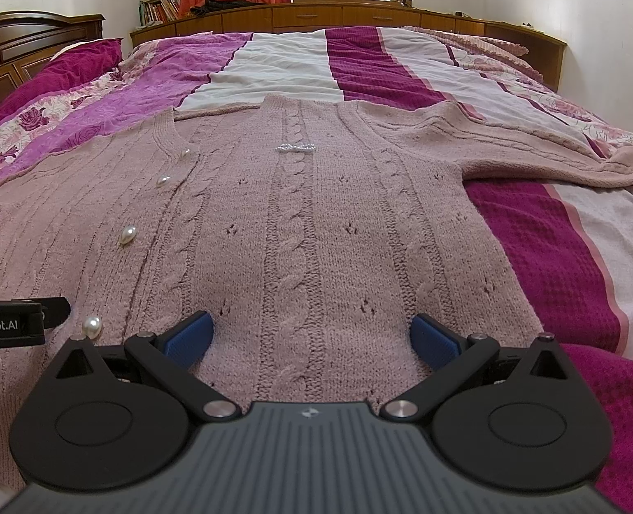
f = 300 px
(1) What distance separates the spot at column 206, row 152 from the camera?
Solution: About 27.4 cm
(2) How far is the spot at column 263, row 254 from me, looking through this camera?
Solution: About 16.7 cm
(3) If I'm looking through this camera, how far away is the spot at column 185, row 303?
Solution: About 14.7 cm
(4) Report the depth value at the spot at column 521, row 265.
Solution: About 15.4 cm
(5) Compute the depth of the spot at column 79, row 154 in camera coordinates.
Solution: About 32.5 cm
